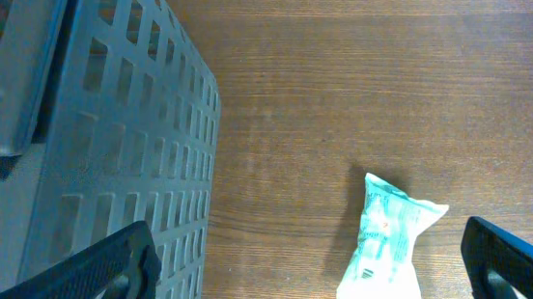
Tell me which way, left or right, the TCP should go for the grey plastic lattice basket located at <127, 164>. Left
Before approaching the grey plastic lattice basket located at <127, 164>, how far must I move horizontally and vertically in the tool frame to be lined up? 101 millimetres left, 24 millimetres down
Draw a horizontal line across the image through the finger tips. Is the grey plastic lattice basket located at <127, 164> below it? No
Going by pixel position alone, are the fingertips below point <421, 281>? No
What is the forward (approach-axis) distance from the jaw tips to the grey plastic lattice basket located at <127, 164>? 76 millimetres
